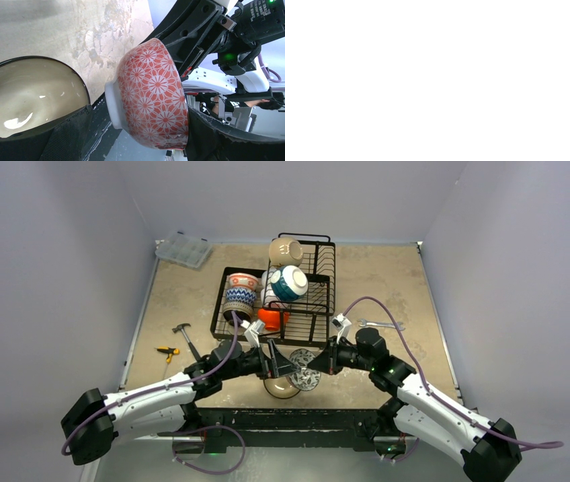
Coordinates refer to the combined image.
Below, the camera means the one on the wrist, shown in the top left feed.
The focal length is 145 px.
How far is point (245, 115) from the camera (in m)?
0.58
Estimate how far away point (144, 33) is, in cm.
55.3
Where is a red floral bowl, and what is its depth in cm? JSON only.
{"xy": [151, 97], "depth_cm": 10.5}
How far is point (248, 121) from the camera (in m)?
0.54
